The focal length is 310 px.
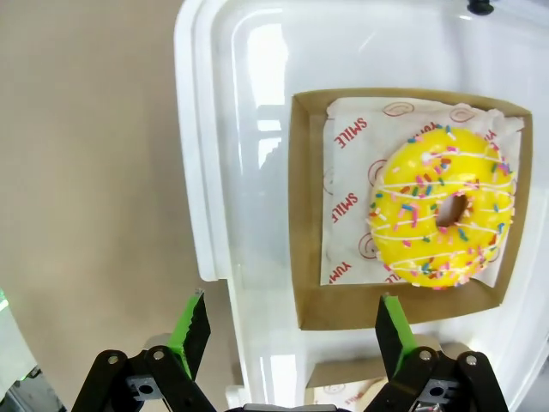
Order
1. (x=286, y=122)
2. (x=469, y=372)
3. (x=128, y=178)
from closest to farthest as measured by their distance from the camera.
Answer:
(x=469, y=372)
(x=286, y=122)
(x=128, y=178)

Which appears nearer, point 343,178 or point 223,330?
point 343,178

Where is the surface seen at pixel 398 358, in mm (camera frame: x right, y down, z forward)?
(44, 52, 97)

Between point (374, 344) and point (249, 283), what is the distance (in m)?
0.106

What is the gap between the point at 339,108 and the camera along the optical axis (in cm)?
15.5

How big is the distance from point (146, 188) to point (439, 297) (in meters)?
0.203

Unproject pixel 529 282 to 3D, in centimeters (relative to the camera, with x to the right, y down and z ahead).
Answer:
(21.1, 5.7, 19.0)

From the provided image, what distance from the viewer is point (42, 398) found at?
1516 mm

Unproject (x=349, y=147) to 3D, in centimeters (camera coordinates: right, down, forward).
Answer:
(4.2, -3.7, 16.8)

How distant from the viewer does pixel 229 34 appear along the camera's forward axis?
0.145 m

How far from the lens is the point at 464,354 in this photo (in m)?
0.083

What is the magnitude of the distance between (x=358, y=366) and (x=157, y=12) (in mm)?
276

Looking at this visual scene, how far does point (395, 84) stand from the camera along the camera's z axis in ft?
0.508

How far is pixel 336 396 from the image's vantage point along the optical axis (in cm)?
22.7

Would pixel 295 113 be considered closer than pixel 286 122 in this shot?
Yes

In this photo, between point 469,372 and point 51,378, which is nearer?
point 469,372

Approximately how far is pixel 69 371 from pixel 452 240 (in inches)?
14.96

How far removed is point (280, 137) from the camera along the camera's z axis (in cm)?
16.8

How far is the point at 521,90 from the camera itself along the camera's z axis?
147 millimetres

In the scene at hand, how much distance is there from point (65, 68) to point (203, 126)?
12.5cm

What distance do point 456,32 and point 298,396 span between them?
29.3cm

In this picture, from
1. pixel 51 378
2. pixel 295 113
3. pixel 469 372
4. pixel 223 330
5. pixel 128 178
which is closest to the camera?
pixel 469 372

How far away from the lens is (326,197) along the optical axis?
177mm
